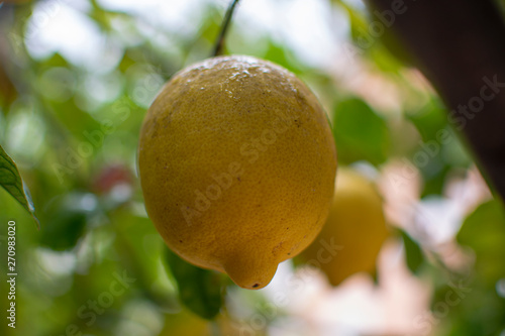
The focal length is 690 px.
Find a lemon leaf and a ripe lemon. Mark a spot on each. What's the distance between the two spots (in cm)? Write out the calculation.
Lemon leaf: pixel (197, 287), depth ≈ 31.2 cm
Ripe lemon: pixel (237, 166), depth ≈ 23.3 cm
Gap in the image plane ≈ 5.7 cm
Depth gap = 31.2 − 23.3 = 7.9 cm
Total distance = √(gap in the image plane² + depth gap²) = √(5.7² + 7.9²) = 9.7 cm
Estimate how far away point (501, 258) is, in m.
0.38
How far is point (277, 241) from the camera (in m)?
0.24
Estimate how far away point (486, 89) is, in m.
0.28
